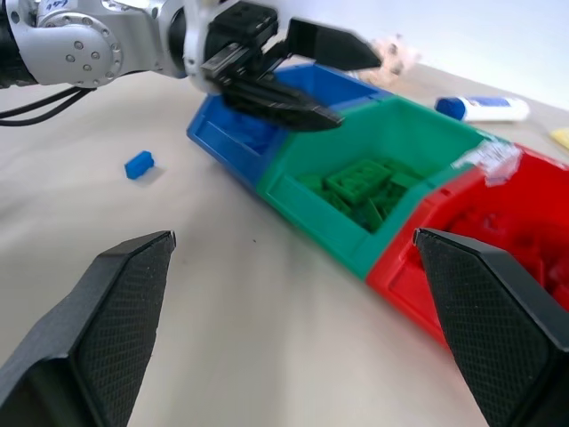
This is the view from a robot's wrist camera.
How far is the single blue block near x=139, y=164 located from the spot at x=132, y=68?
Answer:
10.2cm
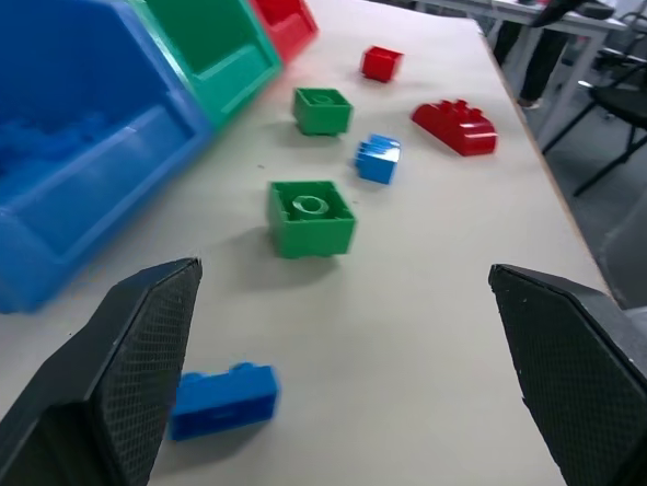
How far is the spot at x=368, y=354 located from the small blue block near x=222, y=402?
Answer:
6.0cm
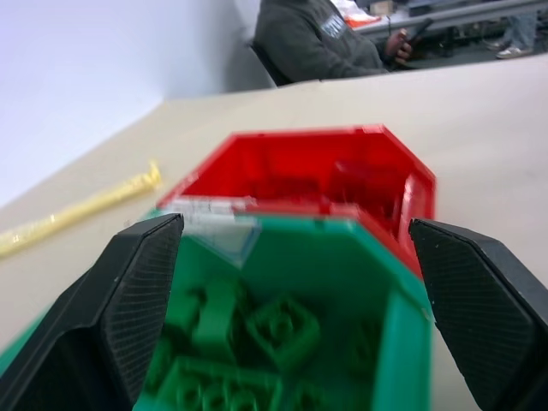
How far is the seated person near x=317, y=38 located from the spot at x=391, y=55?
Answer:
27.8cm
